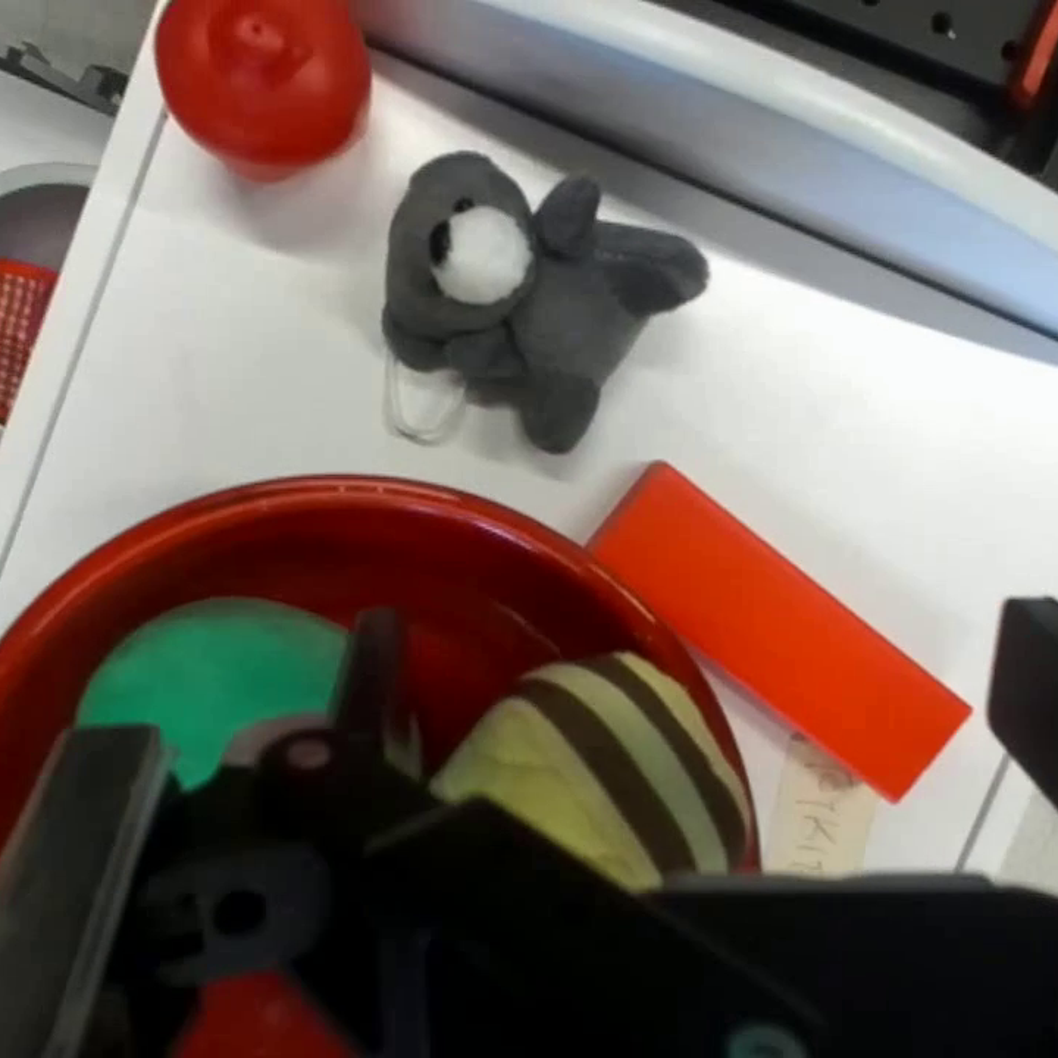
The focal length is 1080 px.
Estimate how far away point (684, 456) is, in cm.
25.5
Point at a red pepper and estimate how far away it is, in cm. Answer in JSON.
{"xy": [263, 80], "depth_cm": 19.6}
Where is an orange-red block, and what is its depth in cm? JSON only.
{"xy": [785, 634], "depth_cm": 24.5}
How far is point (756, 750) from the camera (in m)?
0.261
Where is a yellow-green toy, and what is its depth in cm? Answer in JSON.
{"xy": [601, 766], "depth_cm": 17.8}
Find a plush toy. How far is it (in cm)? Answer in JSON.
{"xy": [587, 315], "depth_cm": 22.1}
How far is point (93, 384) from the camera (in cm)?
24.4
